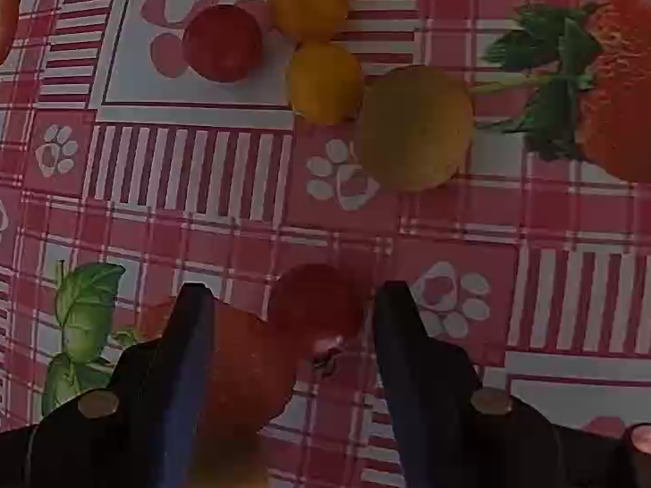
For my lab report, what is the width of the red cherry tomato at (223,41) (centimeters)?
Approximately 2.1 centimetres
